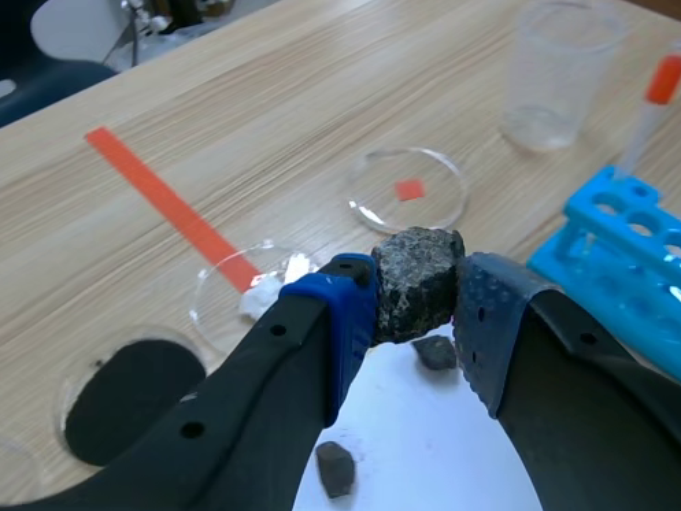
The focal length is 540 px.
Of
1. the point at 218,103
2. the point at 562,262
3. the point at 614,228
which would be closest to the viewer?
the point at 614,228

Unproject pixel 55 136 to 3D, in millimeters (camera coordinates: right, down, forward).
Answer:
(-246, -103, 473)

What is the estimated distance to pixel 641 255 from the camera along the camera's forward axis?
288 mm

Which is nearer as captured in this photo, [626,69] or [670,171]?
[670,171]

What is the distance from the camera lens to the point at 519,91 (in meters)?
0.421

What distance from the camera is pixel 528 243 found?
383 mm

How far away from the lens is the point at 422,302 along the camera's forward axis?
0.469 feet

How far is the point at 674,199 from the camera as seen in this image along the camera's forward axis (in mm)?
406

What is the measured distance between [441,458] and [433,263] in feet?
0.603

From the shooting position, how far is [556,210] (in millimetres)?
403

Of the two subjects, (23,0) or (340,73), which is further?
(23,0)

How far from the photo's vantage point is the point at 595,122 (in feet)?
1.531

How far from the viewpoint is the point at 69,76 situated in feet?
3.409

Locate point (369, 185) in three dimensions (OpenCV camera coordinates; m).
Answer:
(0.023, -0.054, 0.424)

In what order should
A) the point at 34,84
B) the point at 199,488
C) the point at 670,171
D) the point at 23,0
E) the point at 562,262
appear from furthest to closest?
the point at 34,84 → the point at 23,0 → the point at 670,171 → the point at 562,262 → the point at 199,488

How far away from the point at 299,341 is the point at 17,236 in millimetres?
381

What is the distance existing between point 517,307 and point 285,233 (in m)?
0.296

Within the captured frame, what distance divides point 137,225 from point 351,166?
0.559 feet

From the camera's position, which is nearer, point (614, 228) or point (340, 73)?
point (614, 228)

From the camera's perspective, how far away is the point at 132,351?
0.335m

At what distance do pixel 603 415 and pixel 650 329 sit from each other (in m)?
0.278

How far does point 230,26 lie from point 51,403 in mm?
425

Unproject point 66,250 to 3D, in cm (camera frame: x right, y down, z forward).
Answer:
(-19.7, -0.4, 39.2)
